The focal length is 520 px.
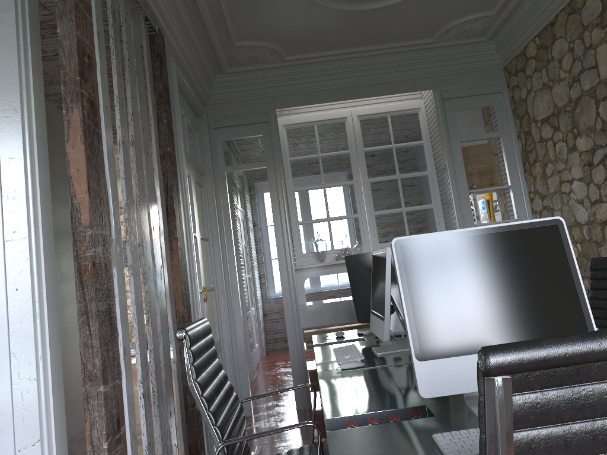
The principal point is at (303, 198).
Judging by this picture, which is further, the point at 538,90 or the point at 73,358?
the point at 73,358

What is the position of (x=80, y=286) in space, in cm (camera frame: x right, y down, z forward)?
(-75, 30, 177)

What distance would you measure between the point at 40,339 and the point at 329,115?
367 cm

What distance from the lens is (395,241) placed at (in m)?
1.44

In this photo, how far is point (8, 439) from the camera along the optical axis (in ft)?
6.45

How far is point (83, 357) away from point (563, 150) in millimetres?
3670

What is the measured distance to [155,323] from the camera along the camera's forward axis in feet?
8.38

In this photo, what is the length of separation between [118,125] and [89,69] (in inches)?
18.1

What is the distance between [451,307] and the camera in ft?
4.53

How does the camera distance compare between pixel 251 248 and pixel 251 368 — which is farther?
pixel 251 248

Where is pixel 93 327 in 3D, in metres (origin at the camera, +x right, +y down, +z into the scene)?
(-0.70, 0.43, 1.75)

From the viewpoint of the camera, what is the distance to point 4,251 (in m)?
2.07

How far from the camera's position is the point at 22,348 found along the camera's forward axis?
2002 mm

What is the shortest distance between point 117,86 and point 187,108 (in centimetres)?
169

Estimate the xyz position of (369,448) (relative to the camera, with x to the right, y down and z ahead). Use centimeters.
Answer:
(15, 58, 123)

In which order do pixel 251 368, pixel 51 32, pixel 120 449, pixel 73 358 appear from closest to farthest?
1. pixel 120 449
2. pixel 51 32
3. pixel 73 358
4. pixel 251 368

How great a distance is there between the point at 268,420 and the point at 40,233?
2847mm

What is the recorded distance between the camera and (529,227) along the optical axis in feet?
4.73

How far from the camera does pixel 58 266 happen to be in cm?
470

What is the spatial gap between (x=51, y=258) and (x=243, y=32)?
2457 mm

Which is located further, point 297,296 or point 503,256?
point 297,296

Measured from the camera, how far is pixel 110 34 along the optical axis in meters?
2.48

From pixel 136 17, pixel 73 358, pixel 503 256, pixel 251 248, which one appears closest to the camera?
pixel 503 256
